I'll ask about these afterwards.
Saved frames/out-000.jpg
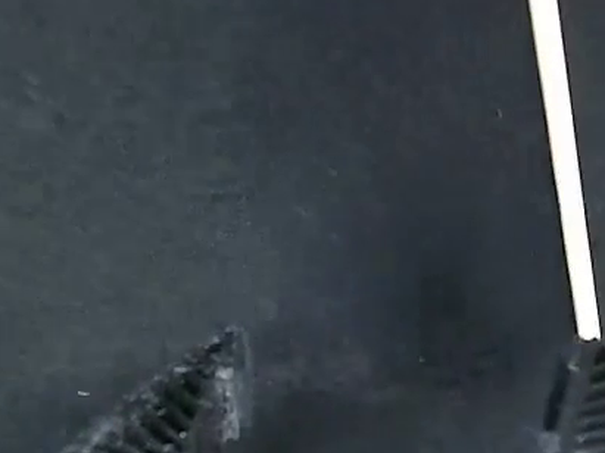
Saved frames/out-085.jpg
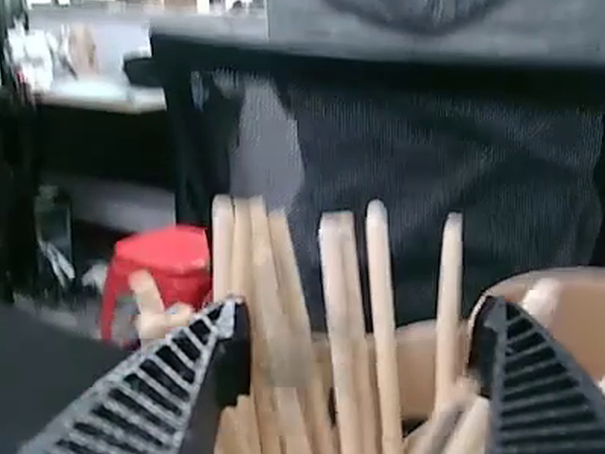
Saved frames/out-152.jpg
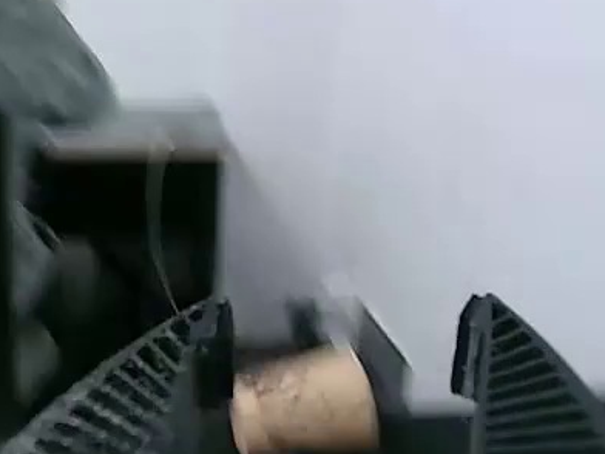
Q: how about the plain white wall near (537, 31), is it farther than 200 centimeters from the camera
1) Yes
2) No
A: 2)
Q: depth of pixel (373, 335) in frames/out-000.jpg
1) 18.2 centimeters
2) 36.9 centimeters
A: 1)
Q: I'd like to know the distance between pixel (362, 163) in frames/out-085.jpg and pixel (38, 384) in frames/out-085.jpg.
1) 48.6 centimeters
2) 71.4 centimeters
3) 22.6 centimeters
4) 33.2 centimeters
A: 4)
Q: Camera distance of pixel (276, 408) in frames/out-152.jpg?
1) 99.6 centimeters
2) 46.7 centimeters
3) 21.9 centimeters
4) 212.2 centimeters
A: 2)
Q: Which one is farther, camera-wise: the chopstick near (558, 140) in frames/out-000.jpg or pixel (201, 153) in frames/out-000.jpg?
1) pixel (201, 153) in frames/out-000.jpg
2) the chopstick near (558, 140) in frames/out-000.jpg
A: 2)
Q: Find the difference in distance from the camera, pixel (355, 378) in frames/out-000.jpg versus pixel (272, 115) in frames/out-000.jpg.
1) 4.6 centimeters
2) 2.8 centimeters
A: 2)
